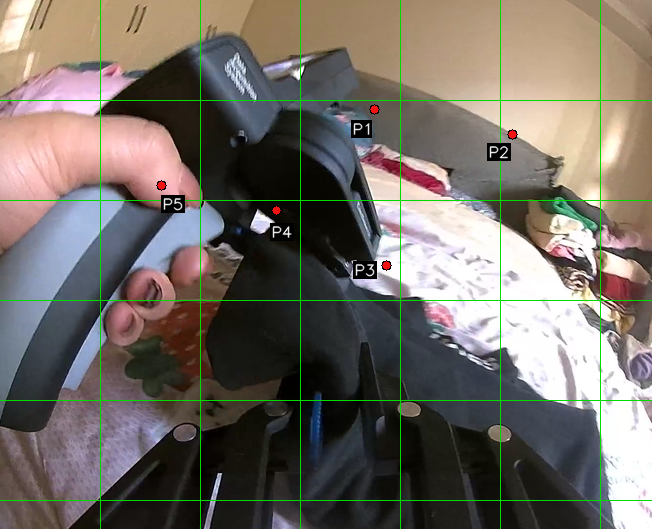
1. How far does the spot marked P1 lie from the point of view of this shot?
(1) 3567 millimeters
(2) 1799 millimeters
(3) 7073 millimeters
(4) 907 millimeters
(2)
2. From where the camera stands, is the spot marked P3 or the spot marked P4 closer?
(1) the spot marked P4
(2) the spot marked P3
(1)
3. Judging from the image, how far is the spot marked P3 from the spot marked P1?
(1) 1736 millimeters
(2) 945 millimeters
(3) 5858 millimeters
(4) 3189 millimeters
(1)
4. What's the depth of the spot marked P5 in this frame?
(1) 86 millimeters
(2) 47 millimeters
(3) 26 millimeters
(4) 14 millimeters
(1)
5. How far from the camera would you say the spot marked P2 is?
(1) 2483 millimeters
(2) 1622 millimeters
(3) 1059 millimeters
(2)
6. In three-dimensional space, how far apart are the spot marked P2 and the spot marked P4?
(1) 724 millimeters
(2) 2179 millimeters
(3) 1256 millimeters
(2)
